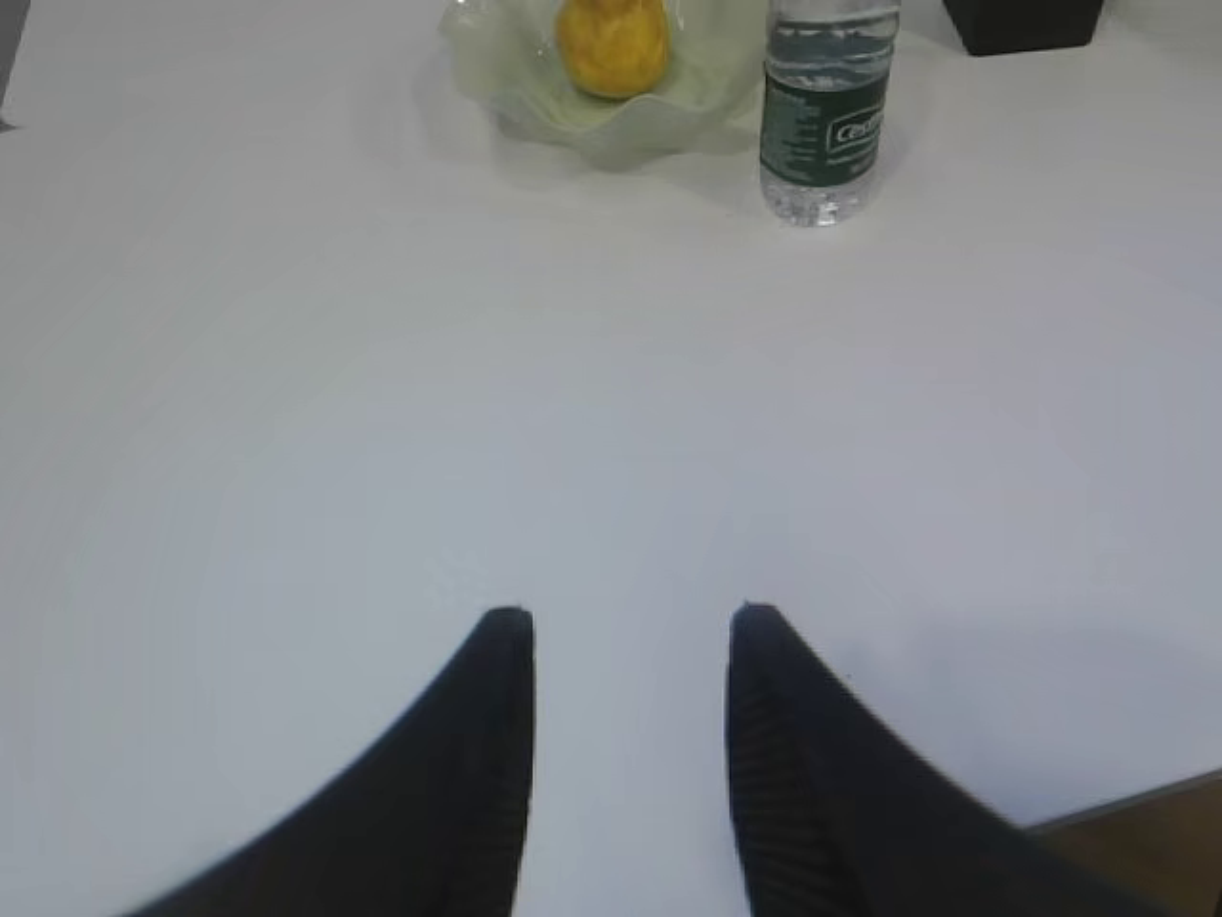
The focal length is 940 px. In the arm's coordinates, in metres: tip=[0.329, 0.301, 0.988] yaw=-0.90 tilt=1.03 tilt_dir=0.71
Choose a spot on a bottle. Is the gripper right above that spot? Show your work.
Bottle: pixel (829, 46)
Spot straight below the gripper: below the image
Offset right in the image ≈ 0.084 m
Offset up in the image ≈ 0.342 m
Image right, in the arm's axes = (cos(yaw), sin(yaw)) = (cos(-0.90), sin(-0.90)) = (0.622, -0.783)
Image up, in the arm's axes = (-sin(yaw), cos(yaw)) = (0.783, 0.622)
Move = offset right × image right + offset up × image up = 0.084 × (0.622, -0.783) + 0.342 × (0.783, 0.622) = (0.320, 0.147) m
Target = tip + move = (0.329, 0.301) + (0.320, 0.147) = (0.649, 0.448) m
Length of the move = √(0.320² + 0.147²) = 0.352 m
Lined up (within 0.02 m)? 0.352 ≥ 0.02, so no
